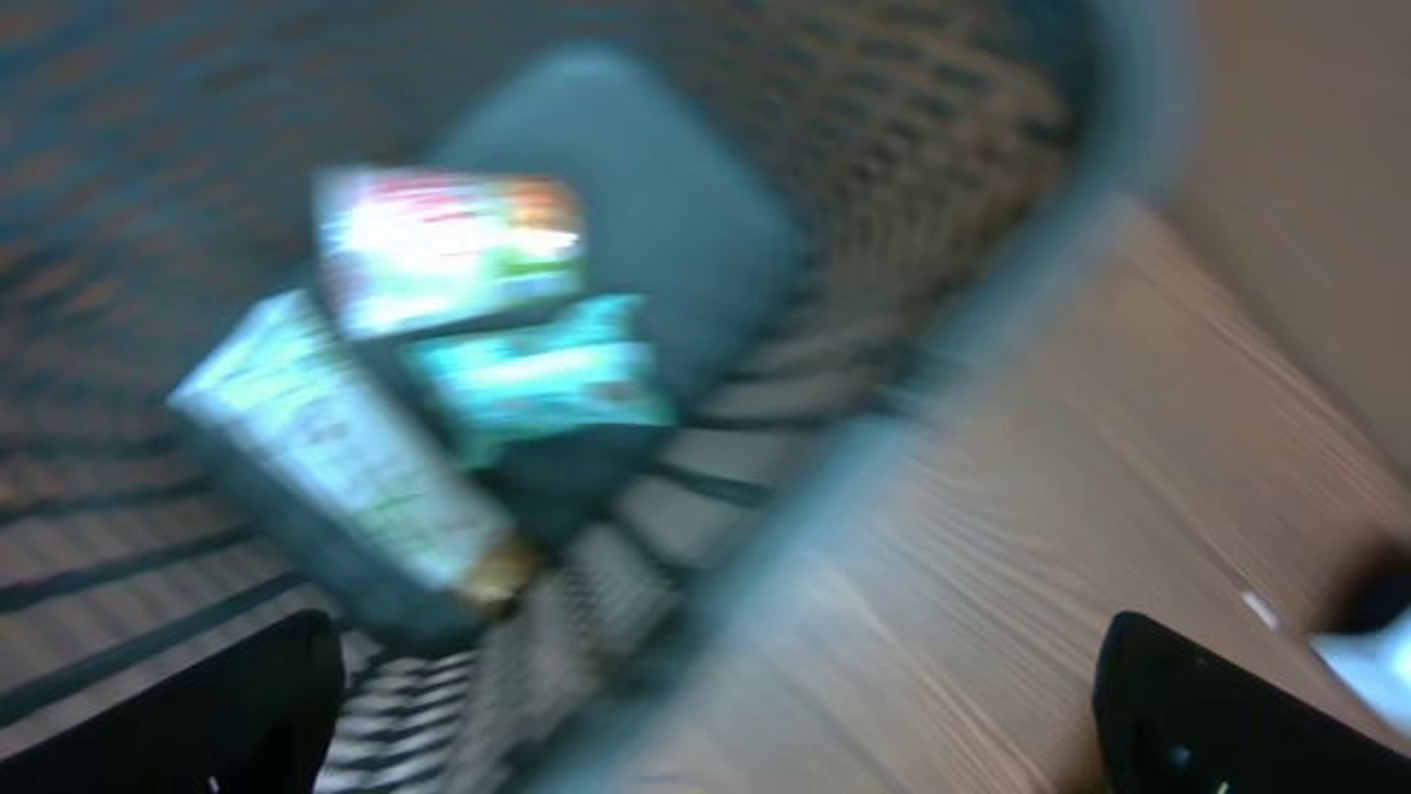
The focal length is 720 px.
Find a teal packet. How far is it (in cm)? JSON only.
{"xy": [541, 382], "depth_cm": 40.2}
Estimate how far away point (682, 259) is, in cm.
46.0
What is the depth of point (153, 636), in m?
0.271
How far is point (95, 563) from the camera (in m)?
0.278
